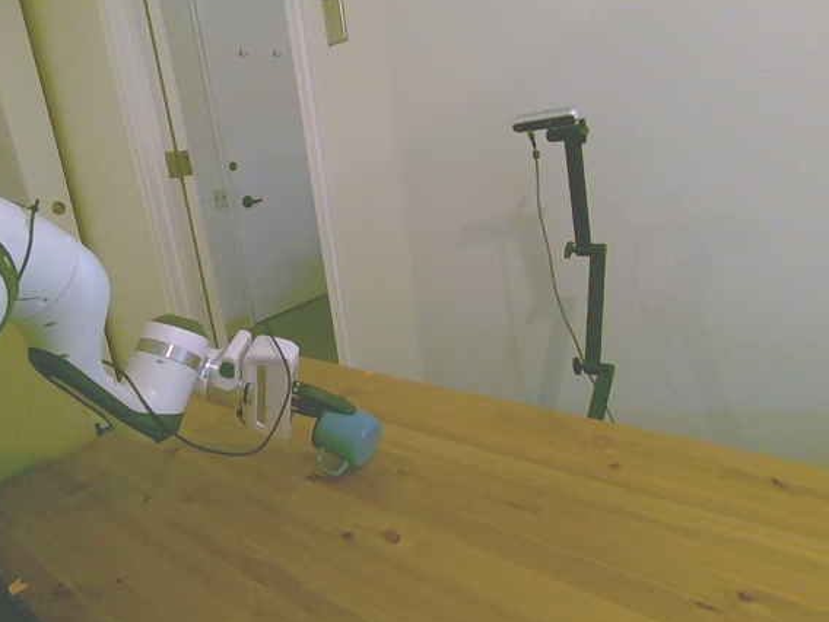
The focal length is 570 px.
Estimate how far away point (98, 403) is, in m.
0.69
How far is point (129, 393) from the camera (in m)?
0.73
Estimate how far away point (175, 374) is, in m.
0.79
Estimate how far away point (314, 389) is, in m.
0.89
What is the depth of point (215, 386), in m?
0.87
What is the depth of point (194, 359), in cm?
81.1
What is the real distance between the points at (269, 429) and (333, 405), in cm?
13.4
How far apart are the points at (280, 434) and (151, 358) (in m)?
0.26
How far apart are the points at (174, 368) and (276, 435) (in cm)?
23.4
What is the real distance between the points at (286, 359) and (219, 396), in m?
0.13
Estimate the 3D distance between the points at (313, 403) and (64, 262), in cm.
42.1
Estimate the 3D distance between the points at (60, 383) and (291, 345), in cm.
30.4
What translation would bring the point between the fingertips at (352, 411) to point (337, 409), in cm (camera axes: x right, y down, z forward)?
-2.2, -0.5, -1.1
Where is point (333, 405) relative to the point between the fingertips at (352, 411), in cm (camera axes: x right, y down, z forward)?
-2.9, -1.2, -1.5
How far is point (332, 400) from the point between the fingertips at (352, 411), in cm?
3.7
